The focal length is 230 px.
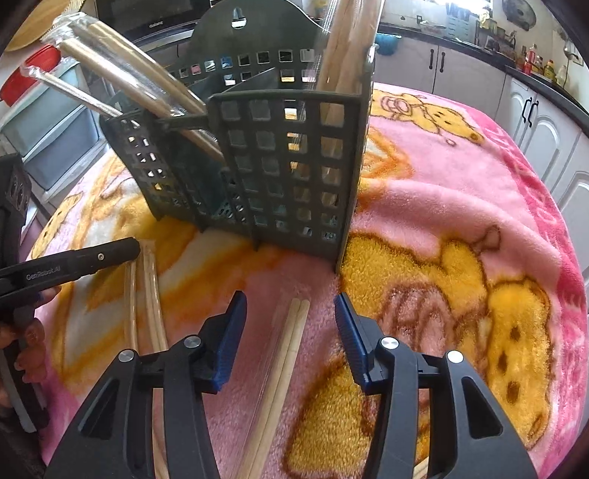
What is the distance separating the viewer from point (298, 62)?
113 millimetres

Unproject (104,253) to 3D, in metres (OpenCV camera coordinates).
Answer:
(-0.142, 0.010, 0.130)

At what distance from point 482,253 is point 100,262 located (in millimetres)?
292

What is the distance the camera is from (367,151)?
22.1 centimetres

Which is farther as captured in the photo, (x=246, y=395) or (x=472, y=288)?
(x=472, y=288)

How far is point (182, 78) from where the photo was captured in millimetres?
139

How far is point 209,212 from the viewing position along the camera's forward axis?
0.16 meters

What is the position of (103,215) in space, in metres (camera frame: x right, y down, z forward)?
(-0.229, -0.029, 0.206)

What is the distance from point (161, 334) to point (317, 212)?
0.395ft

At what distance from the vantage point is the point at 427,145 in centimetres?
22.9

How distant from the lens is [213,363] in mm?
68

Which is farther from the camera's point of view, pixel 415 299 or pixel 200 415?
pixel 415 299

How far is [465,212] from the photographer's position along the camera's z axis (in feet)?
0.49

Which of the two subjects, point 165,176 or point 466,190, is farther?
point 466,190

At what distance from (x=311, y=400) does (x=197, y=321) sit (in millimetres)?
82

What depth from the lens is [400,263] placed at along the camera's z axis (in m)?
0.14

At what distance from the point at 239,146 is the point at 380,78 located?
1405 mm

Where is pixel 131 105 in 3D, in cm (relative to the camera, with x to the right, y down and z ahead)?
(-12.2, -10.2, 12.0)

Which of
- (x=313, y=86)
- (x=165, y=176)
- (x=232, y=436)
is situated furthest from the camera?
(x=165, y=176)

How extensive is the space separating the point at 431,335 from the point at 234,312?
11.1 centimetres

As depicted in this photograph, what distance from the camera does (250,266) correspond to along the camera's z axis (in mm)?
151

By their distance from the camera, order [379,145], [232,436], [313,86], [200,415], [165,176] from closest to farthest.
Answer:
[200,415] → [232,436] → [313,86] → [165,176] → [379,145]

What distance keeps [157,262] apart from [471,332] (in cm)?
23.0
